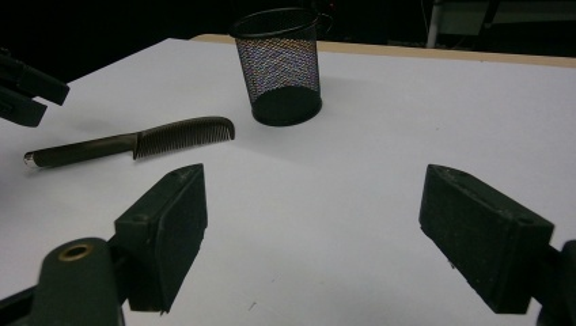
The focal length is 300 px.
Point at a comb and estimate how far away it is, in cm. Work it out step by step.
Pixel: (136, 144)
Opposite edges: (32, 166), (233, 125)
Span in pixels = sqrt((233 - 32)**2 + (166 - 125)**2) = 205 px
Physical span ~ 21.9 cm
Distance = focal length * physical span / span in pixels = 300 * 21.9 / 205 = 32.0 cm
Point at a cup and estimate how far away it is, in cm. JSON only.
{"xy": [279, 64], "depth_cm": 27.7}
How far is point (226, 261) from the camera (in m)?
0.202
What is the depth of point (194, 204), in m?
0.085
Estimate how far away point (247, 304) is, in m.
0.178
